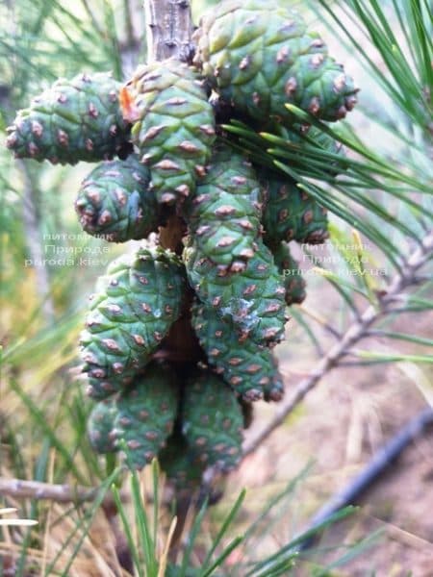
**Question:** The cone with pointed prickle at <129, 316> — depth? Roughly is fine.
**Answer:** 278 millimeters.

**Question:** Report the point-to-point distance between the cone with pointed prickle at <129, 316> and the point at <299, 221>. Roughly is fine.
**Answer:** 57 millimeters.

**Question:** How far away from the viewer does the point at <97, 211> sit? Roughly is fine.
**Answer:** 259 millimeters.

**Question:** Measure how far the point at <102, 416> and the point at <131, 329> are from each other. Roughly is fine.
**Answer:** 64 millimeters.

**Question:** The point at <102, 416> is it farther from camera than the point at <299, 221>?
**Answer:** Yes.

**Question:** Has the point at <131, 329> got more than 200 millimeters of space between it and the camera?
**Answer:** Yes.

